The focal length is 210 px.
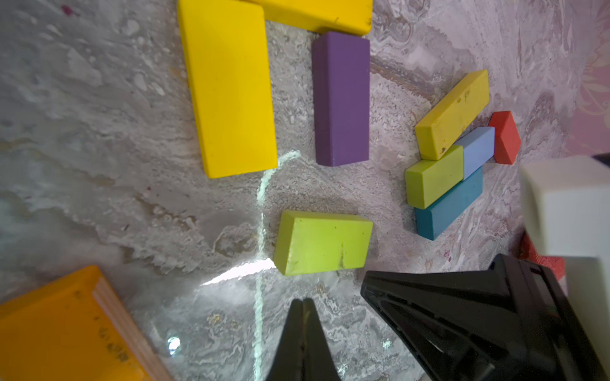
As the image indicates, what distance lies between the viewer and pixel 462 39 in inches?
7.13

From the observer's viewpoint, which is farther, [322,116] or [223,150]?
[322,116]

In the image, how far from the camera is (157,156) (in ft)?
0.28

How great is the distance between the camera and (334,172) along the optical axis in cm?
13.4

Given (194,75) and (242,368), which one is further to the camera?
(242,368)

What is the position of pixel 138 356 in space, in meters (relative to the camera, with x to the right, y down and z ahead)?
(-0.065, 0.062, 0.084)

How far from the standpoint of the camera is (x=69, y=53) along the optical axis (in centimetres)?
6.9

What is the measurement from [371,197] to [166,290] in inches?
5.18

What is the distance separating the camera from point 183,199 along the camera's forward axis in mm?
94

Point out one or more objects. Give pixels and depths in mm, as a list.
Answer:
- counter (98, 132): 76 mm
- orange block (58, 330): 70 mm

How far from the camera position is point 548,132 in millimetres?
350

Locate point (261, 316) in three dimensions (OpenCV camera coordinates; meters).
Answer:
(-0.024, 0.070, 0.124)

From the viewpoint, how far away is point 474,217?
10.11 inches

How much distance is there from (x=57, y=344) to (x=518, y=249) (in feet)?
1.82

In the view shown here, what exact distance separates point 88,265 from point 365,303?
0.567ft

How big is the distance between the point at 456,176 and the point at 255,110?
0.18 m

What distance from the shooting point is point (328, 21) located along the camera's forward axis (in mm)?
100

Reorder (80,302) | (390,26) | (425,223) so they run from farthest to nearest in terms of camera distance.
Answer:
(425,223) → (390,26) → (80,302)
